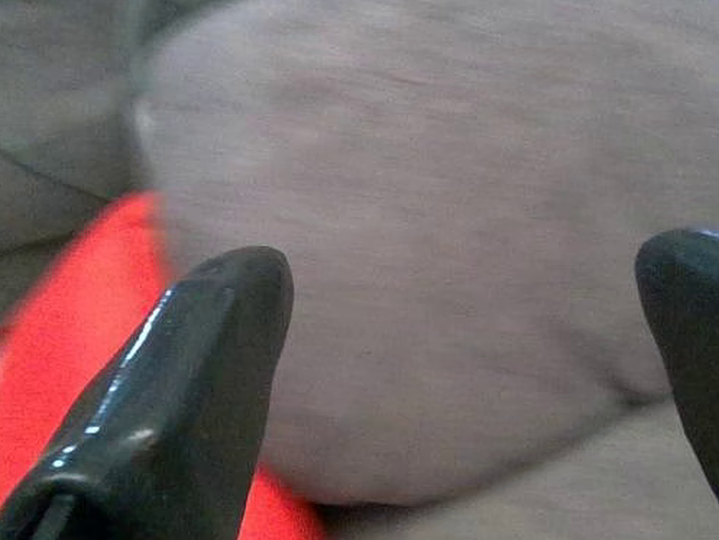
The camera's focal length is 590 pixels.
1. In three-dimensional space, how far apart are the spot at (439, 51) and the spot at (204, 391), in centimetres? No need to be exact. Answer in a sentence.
The spot at (204, 391) lies at a distance from the spot at (439, 51) of about 23 centimetres.
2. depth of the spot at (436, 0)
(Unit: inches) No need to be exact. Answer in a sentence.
The camera is separated from the spot at (436, 0) by 11 inches.
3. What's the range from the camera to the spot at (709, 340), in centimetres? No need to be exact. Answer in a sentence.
Relative to the camera, the spot at (709, 340) sits at a depth of 8 centimetres.
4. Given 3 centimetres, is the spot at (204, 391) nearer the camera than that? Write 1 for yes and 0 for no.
0
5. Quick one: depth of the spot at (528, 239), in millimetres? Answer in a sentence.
The spot at (528, 239) sits 219 millimetres from the camera.
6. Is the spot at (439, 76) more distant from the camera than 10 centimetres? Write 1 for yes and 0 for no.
1
